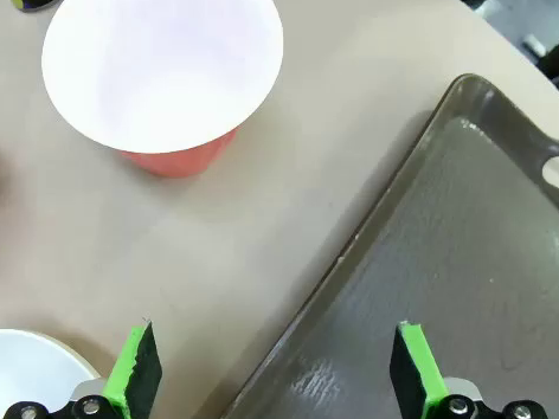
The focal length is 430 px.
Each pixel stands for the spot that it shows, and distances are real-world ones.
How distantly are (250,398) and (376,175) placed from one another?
6.19 inches

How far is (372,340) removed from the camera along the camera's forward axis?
0.815 ft

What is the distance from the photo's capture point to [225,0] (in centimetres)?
16.5

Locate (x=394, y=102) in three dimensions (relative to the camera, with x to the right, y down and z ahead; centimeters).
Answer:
(8.0, -7.4, 28.2)

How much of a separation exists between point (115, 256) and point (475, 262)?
230 mm

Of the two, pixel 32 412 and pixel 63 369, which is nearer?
pixel 32 412

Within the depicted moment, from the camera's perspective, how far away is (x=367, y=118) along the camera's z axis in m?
0.277

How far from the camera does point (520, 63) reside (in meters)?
0.310

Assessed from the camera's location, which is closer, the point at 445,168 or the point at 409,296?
the point at 409,296

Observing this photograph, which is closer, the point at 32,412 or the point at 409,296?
the point at 32,412

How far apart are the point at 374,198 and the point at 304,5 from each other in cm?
14.8

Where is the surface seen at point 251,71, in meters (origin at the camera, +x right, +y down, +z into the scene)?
(-0.010, -0.053, 0.159)

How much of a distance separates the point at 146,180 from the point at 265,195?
2.87 inches

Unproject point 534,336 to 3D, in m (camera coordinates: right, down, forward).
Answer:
(0.187, 0.092, 0.266)

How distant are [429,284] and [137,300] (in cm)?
17.9

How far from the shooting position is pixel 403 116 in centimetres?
28.1

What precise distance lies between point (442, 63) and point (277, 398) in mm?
260

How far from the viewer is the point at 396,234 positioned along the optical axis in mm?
263

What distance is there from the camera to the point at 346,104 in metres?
0.277

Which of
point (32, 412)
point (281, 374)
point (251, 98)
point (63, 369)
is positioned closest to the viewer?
point (32, 412)

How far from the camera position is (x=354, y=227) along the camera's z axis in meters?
0.261

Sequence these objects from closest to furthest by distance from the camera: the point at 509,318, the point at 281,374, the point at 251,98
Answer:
1. the point at 251,98
2. the point at 281,374
3. the point at 509,318

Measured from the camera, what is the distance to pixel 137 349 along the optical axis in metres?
0.127
